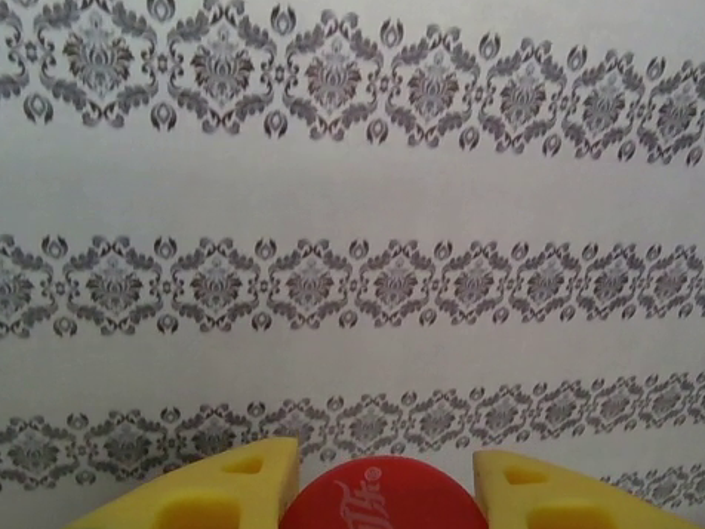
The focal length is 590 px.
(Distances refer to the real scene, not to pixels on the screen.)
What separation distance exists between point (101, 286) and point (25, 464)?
15.5 cm

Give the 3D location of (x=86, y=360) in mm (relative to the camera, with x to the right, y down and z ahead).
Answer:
(-169, 61, 378)

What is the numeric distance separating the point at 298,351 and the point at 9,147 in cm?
21.3

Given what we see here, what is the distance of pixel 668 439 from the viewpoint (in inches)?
22.57

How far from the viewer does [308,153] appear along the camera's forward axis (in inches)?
13.44

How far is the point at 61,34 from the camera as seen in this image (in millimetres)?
284

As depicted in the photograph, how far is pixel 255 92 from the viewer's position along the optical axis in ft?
1.041

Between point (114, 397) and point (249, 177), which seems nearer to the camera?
point (249, 177)

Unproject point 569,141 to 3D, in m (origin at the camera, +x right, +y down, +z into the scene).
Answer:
(0.143, -0.081, 0.375)

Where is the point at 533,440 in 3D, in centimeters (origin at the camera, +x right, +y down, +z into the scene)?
(16.6, 16.1, 52.5)

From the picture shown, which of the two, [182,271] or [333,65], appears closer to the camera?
[333,65]

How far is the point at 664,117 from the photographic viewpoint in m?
0.382

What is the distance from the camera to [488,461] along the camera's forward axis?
90mm

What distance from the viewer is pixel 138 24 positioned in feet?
0.947

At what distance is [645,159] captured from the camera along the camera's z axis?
0.395 meters

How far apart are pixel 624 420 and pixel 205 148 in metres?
0.454

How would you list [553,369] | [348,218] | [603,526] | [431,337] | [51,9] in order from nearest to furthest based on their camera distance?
[603,526] → [51,9] → [348,218] → [431,337] → [553,369]

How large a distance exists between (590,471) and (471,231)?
1.079ft

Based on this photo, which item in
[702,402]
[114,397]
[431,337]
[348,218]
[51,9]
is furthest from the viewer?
[702,402]

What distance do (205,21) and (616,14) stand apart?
0.238 metres

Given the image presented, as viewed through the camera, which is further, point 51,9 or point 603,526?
point 51,9

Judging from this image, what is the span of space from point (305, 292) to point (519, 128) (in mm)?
174

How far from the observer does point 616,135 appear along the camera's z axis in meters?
0.380
